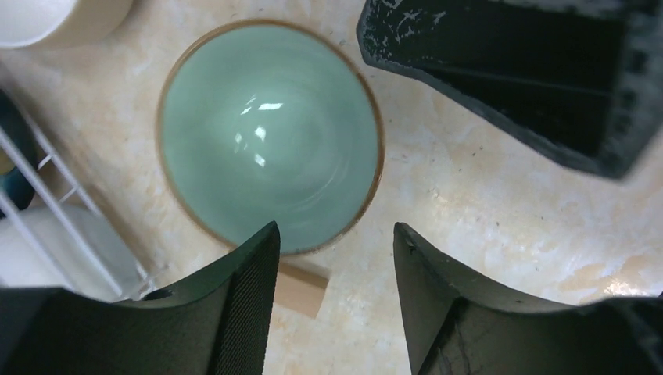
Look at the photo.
distance, fingertips to the mint green bowl located at [270, 126] (centimetres): 9.3
gripper-closest of the dish rack located at [125, 292] and the wooden block located at [300, 284]: wooden block
Euclidean distance to the beige bowl located at [37, 19] from fingertips (centimetres): 23.9
